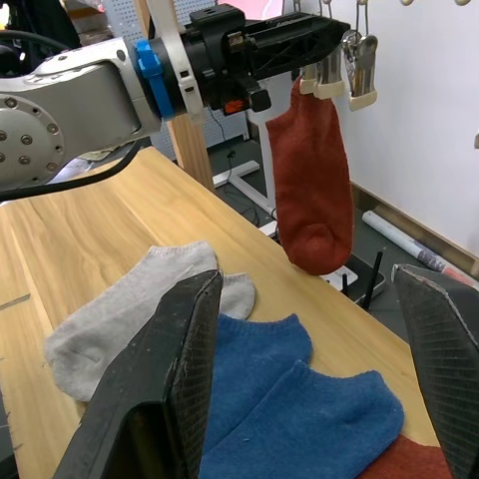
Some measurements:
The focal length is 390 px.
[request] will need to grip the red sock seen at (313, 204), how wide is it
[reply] around 6.8 cm
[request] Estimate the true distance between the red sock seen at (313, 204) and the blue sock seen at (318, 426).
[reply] around 19.2 cm
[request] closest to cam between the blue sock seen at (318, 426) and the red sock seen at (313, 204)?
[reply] the blue sock
